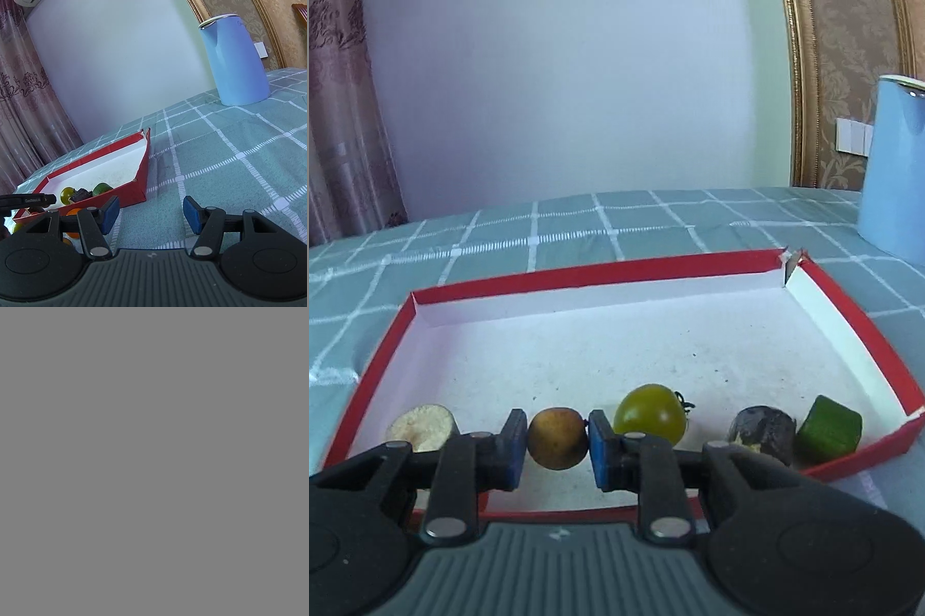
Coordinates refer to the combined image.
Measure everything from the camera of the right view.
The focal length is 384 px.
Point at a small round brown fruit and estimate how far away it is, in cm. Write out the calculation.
Location: (557, 436)
Opposite edges: (558, 407), (558, 470)
Apparent span = 470 - 407 = 63 px
Physical span ≈ 2.1 cm
Depth = focal length · physical span / apparent span = 384 · 2.1 / 63 = 12.8 cm
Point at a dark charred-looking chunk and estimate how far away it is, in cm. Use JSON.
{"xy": [765, 431], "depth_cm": 14.3}
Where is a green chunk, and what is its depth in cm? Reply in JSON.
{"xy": [829, 428], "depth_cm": 14.3}
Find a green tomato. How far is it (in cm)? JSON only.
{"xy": [648, 414], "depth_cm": 16.8}
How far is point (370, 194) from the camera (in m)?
1.090
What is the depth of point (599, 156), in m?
1.001
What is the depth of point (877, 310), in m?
0.252
